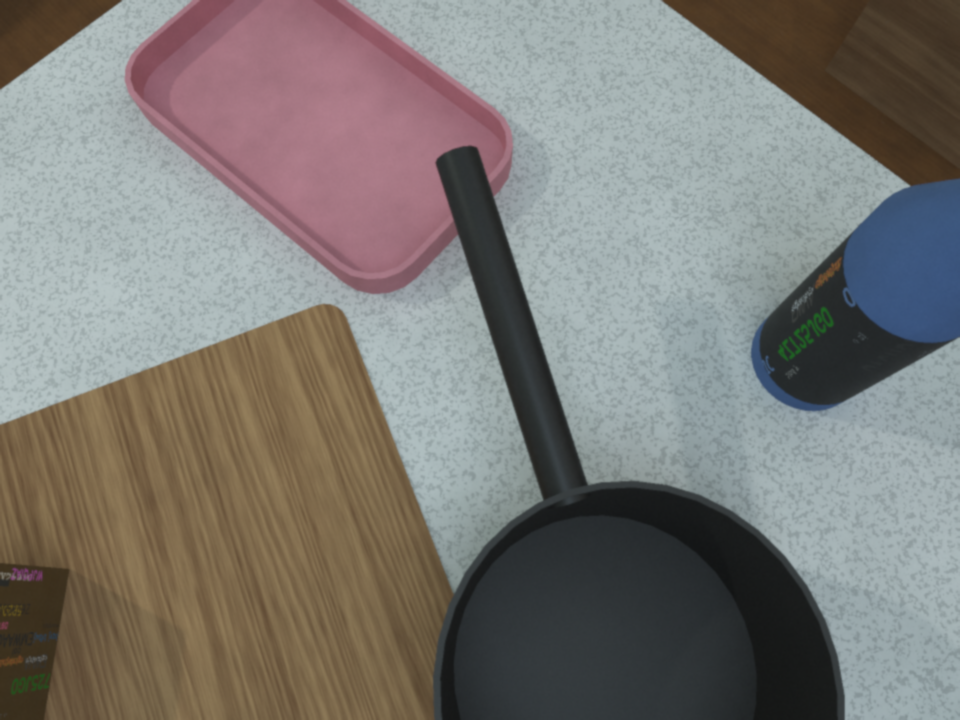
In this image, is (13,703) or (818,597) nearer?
(13,703)

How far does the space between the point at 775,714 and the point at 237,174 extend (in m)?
0.436

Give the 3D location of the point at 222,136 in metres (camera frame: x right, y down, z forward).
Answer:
(-0.169, -0.147, 0.507)

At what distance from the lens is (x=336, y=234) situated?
0.486m

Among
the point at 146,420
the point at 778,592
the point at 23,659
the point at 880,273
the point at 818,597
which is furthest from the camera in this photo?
the point at 146,420

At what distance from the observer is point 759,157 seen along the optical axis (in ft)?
1.657

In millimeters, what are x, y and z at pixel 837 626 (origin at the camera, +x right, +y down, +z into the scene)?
(193, 144, 418)

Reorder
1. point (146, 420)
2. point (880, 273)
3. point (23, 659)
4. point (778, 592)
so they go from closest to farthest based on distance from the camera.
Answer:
1. point (880, 273)
2. point (778, 592)
3. point (23, 659)
4. point (146, 420)

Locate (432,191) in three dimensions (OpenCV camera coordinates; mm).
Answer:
(-30, -108, 495)

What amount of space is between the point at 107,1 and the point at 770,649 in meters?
1.537

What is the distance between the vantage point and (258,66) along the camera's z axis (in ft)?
1.718

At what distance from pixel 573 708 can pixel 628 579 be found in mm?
72

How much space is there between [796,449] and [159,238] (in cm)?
40.8

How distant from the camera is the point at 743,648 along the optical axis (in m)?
0.410

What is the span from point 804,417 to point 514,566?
191 millimetres

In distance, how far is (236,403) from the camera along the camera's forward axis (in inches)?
17.90

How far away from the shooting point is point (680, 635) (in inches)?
16.21

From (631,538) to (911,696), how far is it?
16.5 centimetres

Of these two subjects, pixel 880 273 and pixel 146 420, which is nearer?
pixel 880 273

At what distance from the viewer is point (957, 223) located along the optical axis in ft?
0.953

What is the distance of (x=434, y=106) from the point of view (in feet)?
1.686

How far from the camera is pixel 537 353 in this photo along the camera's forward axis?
1.160ft
